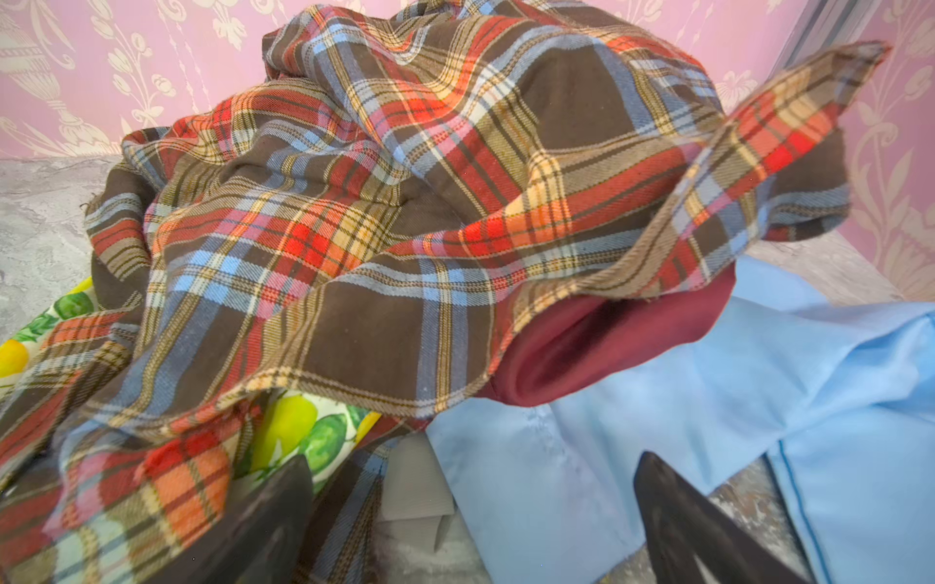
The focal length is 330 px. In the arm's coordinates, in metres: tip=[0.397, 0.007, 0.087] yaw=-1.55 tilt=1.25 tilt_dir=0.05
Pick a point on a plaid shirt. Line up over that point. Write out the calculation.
Plaid shirt: pixel (472, 161)
Spot straight below the gripper: (476, 520)
Offset right in the image ~ 0.005 m
Offset up in the image ~ 0.109 m
Image right, in the arm's axes = (cos(yaw), sin(yaw)) = (cos(-1.55), sin(-1.55)) = (0.021, -1.000)
Image up, in the arm's axes = (-sin(yaw), cos(yaw)) = (1.000, 0.021)
Move = offset right * image right + offset up * image up = 0.005 * (0.021, -1.000) + 0.109 * (1.000, 0.021) = (0.109, -0.003) m
Target = tip + move = (0.397, 0.007) + (0.109, -0.003) = (0.506, 0.004) m
Length of the move = sqrt(0.109**2 + (-0.003)**2) = 0.109 m
Lined up before moving (within 0.02 m)? 0.109 >= 0.02, so no
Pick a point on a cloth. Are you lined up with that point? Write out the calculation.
Cloth: pixel (794, 363)
Spot straight below the gripper: (476, 520)
Offset right in the image ~ 0.144 m
Offset up in the image ~ 0.048 m
Image right, in the arm's axes = (cos(yaw), sin(yaw)) = (cos(-1.55), sin(-1.55)) = (0.021, -1.000)
Image up, in the arm's axes = (-sin(yaw), cos(yaw)) = (1.000, 0.021)
Move = offset right * image right + offset up * image up = 0.144 * (0.021, -1.000) + 0.048 * (1.000, 0.021) = (0.051, -0.143) m
Target = tip + move = (0.397, 0.007) + (0.051, -0.143) = (0.448, -0.136) m
Length of the move = sqrt(0.051**2 + (-0.143)**2) = 0.152 m
Lined up (within 0.02 m)? 0.152 >= 0.02, so no
